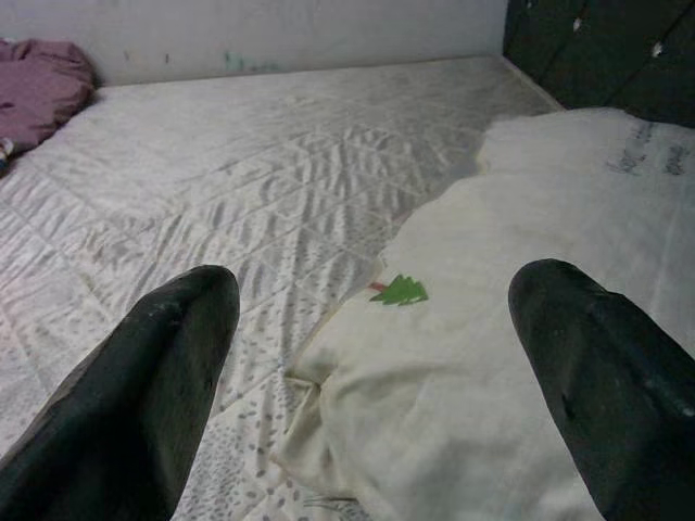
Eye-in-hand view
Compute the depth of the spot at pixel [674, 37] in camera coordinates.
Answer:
About 25.8 inches from the camera.
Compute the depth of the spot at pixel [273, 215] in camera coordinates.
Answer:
About 29.1 inches from the camera.
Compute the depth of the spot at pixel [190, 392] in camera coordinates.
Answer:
About 3.0 inches from the camera.
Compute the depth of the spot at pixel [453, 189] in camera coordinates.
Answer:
About 19.0 inches from the camera.
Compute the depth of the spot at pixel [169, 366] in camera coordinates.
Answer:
About 2.6 inches from the camera.
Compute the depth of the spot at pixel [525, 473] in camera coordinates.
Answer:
About 11.2 inches from the camera.
